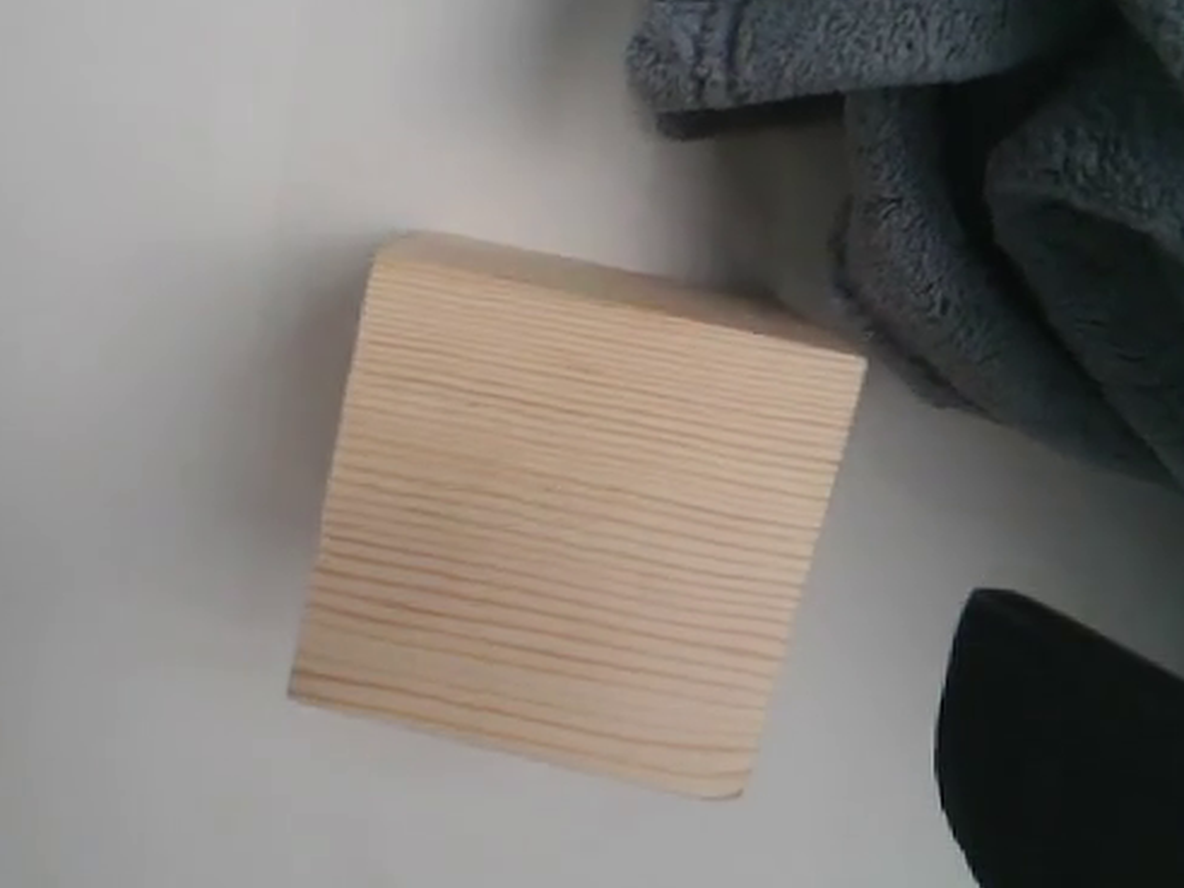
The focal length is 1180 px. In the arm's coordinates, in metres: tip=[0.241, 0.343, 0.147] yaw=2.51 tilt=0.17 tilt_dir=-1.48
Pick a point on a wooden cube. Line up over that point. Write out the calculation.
Wooden cube: at (578, 508)
Going straight down, the gripper lands at: (495, 508)
Offset right in the picture ≈ 0.013 m
Offset up in the picture ≈ 0.001 m
Picture right, in the arm's axes = (cos(yaw), sin(yaw)) = (cos(2.51), sin(2.51)) = (-0.807, 0.590)
Picture up, in the arm's axes = (-sin(yaw), cos(yaw)) = (-0.590, -0.807)
Move = offset right · picture right + offset up · picture up = 0.013 · (-0.807, 0.590) + 0.001 · (-0.590, -0.807) = (-0.011, 0.007) m
New position = tip + move = (0.241, 0.343) + (-0.011, 0.007) = (0.230, 0.350) m
Distance to move = √((-0.011)² + 0.007²) = 0.013 m
Lined up already (within 0.02 m)? 0.013 < 0.02, so yes
